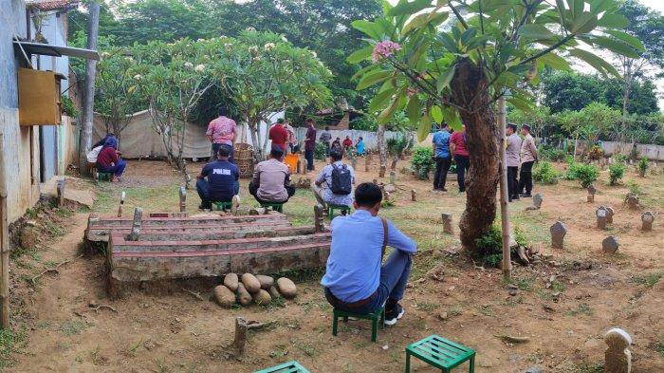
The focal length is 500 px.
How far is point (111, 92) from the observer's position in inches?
536

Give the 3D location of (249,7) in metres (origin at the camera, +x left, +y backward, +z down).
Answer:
(4.06, -24.75, -8.87)

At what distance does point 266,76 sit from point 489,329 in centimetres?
884

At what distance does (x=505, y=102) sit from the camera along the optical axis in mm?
4336

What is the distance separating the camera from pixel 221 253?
14.2ft

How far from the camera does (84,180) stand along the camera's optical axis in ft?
34.8

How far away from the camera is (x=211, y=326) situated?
3840 millimetres

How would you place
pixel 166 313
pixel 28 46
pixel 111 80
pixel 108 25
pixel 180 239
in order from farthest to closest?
pixel 108 25, pixel 111 80, pixel 28 46, pixel 180 239, pixel 166 313

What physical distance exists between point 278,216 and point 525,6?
346 centimetres

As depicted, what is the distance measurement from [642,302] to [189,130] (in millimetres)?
14384

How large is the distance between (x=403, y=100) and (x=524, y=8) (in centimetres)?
113

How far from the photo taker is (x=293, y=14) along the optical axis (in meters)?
25.3

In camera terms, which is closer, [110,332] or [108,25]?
[110,332]

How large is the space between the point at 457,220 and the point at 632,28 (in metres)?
28.7

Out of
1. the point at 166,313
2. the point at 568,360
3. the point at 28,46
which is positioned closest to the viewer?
the point at 568,360

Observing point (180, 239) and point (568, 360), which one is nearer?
point (568, 360)

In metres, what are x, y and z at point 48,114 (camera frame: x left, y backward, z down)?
(3.48, -6.15, -0.89)

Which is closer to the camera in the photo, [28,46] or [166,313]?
[166,313]

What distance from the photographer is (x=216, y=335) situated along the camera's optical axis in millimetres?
3713

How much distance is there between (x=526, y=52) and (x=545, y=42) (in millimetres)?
480

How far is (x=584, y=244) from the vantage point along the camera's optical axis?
6.14m

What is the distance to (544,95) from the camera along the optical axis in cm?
3244

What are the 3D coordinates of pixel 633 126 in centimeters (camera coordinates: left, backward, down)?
(-1662, -2759, -330)
